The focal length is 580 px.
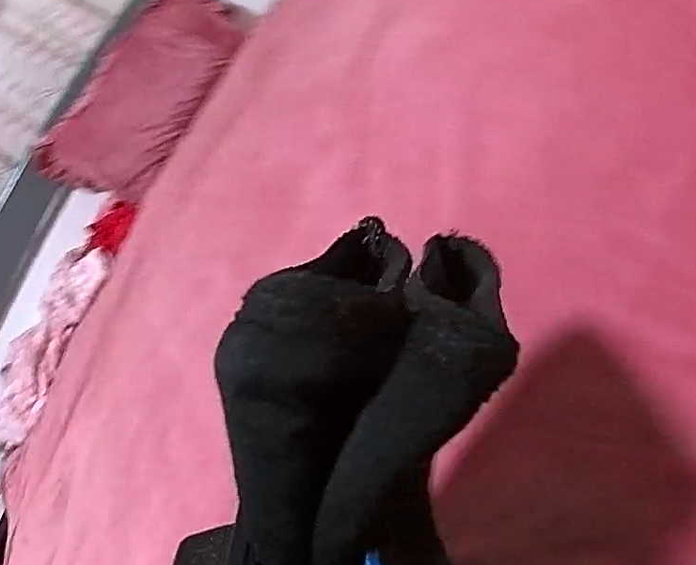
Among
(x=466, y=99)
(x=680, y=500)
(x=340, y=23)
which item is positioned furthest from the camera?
(x=340, y=23)

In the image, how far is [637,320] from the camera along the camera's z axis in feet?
0.781

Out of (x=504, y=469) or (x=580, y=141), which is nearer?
(x=504, y=469)

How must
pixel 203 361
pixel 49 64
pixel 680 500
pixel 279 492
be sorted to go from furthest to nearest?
pixel 49 64 > pixel 203 361 > pixel 680 500 > pixel 279 492

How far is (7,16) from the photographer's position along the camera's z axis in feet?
4.873

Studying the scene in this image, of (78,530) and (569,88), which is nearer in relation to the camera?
(569,88)

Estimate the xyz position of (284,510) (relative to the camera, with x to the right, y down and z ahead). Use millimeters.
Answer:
(-10, 36, 87)

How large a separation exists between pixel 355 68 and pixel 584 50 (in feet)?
1.288

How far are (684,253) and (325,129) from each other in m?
0.500

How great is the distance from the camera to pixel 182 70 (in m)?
1.582

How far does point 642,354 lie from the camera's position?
227 millimetres

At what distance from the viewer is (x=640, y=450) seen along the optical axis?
8.06 inches

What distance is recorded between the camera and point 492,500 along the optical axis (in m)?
0.247

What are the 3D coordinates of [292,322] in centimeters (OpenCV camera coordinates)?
(-0.8, 0.6, 8.5)

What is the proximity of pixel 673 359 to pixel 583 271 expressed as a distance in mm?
76

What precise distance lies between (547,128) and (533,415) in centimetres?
19.7

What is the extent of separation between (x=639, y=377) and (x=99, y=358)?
3.297 ft

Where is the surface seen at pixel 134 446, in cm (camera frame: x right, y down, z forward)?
(-25.5, 19.4, 63.9)

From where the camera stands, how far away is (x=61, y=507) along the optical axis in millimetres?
769

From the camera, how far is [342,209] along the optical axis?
523 mm

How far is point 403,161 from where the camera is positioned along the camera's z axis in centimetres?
48.4

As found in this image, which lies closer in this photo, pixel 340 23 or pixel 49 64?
pixel 340 23

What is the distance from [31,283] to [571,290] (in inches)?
68.82
